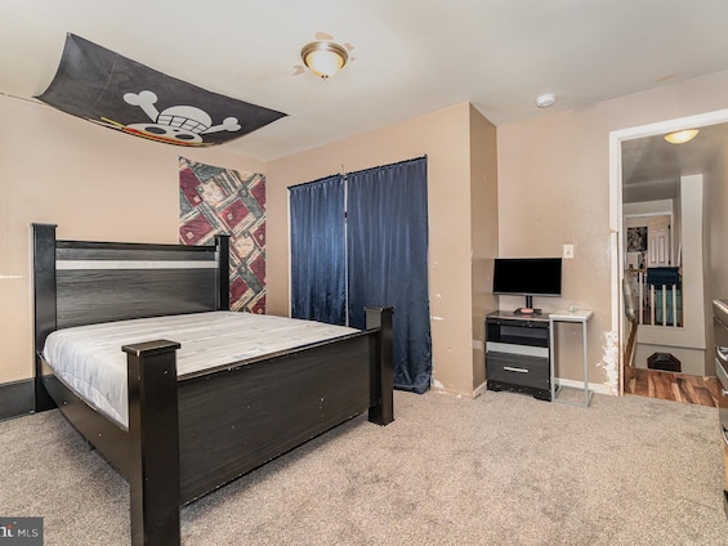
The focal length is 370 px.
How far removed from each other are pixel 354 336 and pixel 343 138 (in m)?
2.32

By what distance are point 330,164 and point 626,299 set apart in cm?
320

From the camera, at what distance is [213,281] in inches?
153

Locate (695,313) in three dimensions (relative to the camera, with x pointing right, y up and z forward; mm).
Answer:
(4702, -575, 5210)

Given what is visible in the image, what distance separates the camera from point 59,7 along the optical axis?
1.88 m

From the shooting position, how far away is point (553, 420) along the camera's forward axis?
8.52 ft

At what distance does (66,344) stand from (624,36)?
153 inches

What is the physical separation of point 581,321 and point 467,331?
0.86 meters

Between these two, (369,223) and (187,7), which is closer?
(187,7)

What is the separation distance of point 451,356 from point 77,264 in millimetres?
3165

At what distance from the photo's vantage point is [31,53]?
2269 mm

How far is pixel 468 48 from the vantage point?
2.29 meters

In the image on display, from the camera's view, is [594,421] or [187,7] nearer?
[187,7]

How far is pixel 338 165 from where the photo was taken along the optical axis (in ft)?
12.8

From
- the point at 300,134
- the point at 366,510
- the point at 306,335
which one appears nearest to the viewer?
the point at 366,510

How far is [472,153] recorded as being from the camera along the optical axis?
3057 millimetres

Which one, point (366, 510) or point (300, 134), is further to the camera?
point (300, 134)

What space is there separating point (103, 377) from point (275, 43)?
2.04 meters

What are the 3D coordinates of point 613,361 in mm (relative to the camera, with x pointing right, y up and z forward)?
(2065, -729, 3037)

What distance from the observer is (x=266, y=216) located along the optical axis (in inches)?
181

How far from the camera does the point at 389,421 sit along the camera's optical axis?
2.56m

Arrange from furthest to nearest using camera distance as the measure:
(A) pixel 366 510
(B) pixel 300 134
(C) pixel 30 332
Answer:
(B) pixel 300 134
(C) pixel 30 332
(A) pixel 366 510

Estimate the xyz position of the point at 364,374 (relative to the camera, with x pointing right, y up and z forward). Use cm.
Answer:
(0, -67, 244)
